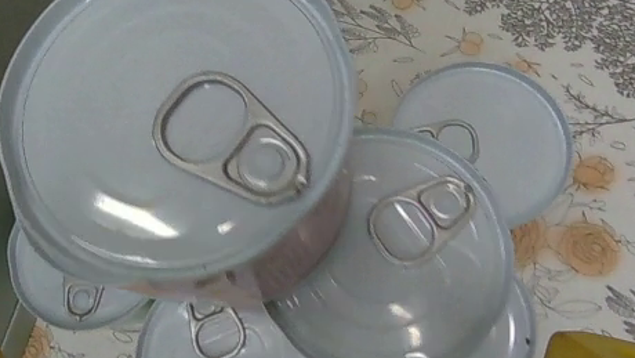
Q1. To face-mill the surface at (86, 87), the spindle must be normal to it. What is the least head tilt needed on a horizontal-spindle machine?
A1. 89°

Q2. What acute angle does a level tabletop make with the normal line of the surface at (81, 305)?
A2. 83°

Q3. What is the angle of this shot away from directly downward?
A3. 15°

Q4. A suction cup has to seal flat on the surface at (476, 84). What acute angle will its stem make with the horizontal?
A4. 88°

